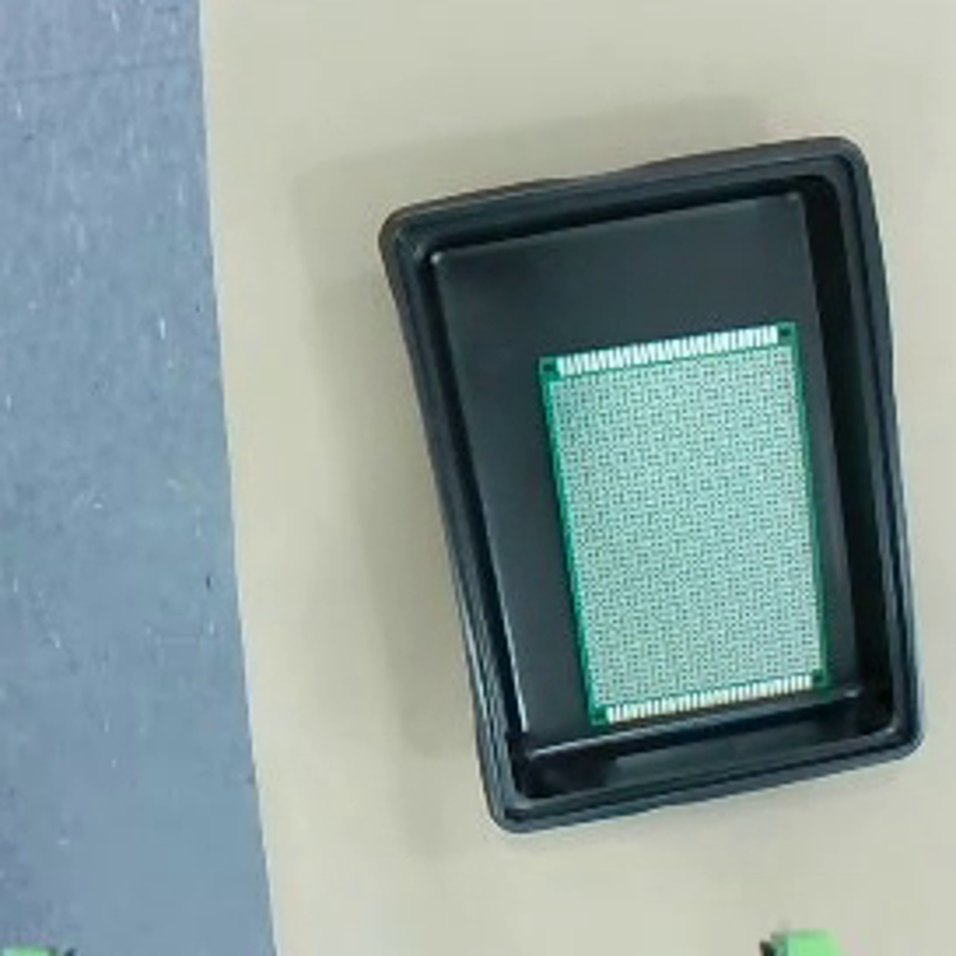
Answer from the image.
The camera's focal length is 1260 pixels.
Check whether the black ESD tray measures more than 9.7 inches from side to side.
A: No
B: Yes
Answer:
A
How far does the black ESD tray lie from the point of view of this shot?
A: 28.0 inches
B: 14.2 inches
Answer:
B
